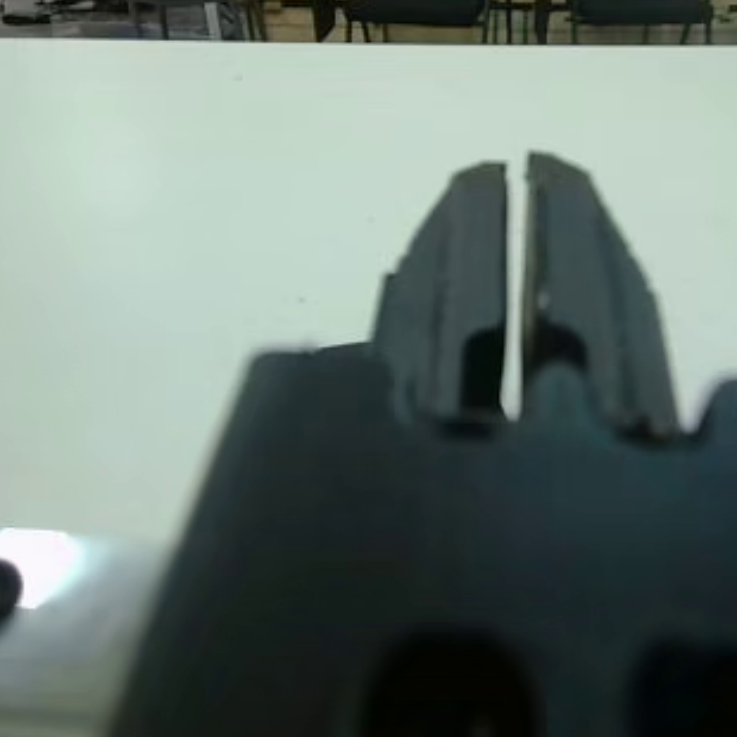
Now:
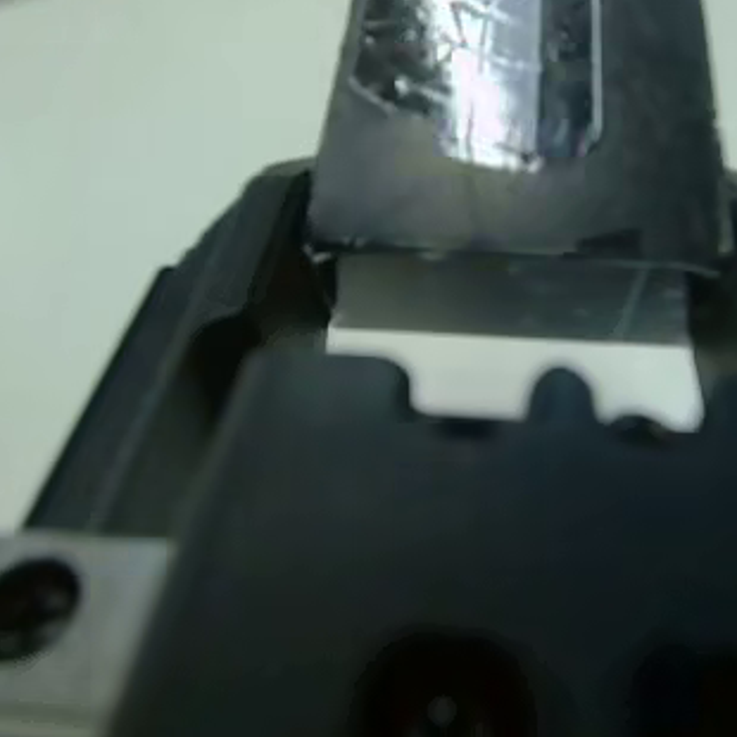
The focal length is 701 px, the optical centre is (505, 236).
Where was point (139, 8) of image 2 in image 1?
[331, 78]
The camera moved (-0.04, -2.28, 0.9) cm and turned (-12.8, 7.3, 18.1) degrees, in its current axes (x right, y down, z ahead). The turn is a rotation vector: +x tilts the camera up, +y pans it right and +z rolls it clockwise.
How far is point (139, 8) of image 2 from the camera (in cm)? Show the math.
In image 1: (331, 78)
Lens distortion: small
Without the rotation = (331, 78) rotated by (12.8, -7.3, -18.1) degrees = (144, -21)
Parallax in y = -21 - 8 = -29 px
Pixels from centre = -21 - 236 = -257 px
Depth = (focal length · move down - pixels from centre · move ahead) / parallax = (701 · (-2.28) - (-257) · 0.9) / (-29) = (-1598.28 - (-231.3)) / (-29) = -1366.98 / (-29) = 47.1 cm
